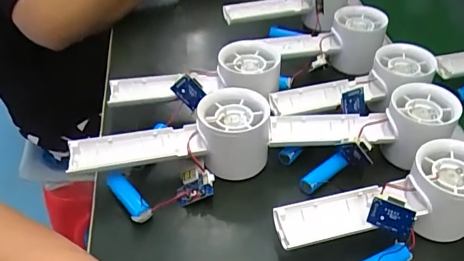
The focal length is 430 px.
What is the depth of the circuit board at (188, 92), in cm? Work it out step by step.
Opposite edges: (173, 83), (197, 105)
Physical size ~ 2.9 cm
Size in the image = sqrt((197 - 173)**2 + (105 - 83)**2) = 33 px
Depth = focal length * physical size / size in the image = 430 * 2.9 / 33 = 37.8 cm
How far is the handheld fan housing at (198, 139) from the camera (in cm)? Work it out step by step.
Opposite edges: (69, 141), (267, 150)
Physical size ~ 16.3 cm
Size in the image = sqrt((267 - 69)**2 + (150 - 141)**2) = 198 px
Depth = focal length * physical size / size in the image = 430 * 16.3 / 198 = 35.4 cm
